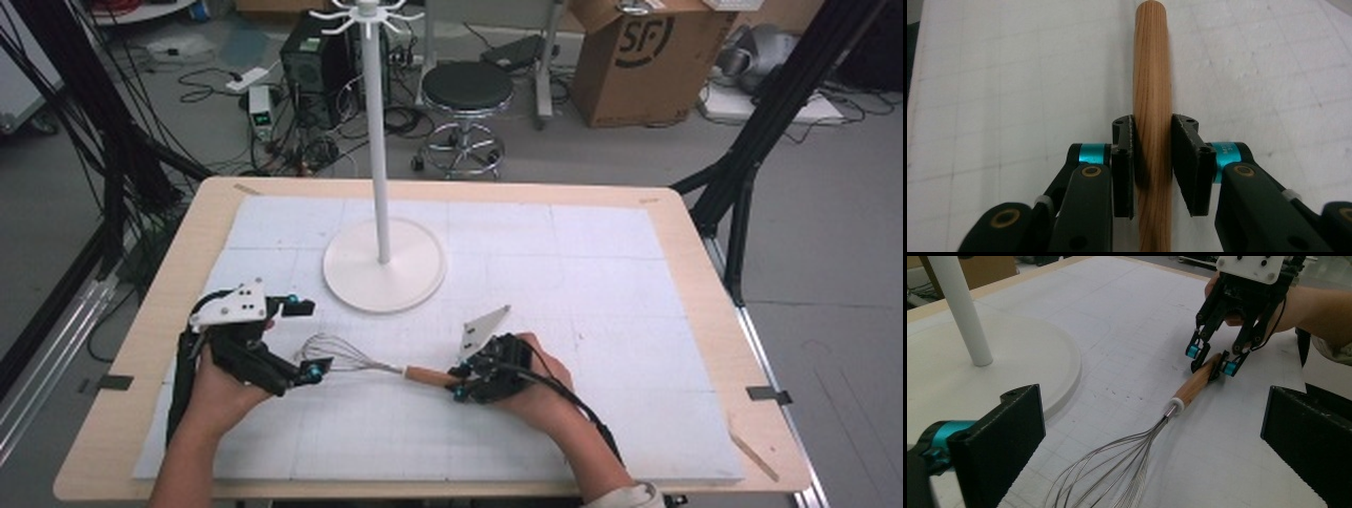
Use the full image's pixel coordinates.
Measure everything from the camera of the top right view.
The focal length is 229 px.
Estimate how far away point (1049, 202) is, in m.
0.061
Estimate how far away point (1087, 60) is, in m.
0.131
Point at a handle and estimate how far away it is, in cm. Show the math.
Location: (1152, 105)
Edge pixels: (1136, 126), (1169, 126)
Size in pixels = 1169 - 1136 = 33 px
Real size: about 1.3 cm
Depth = focal length * real size / size in pixels = 229 * 1.3 / 33 = 9.0 cm
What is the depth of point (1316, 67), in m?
0.124
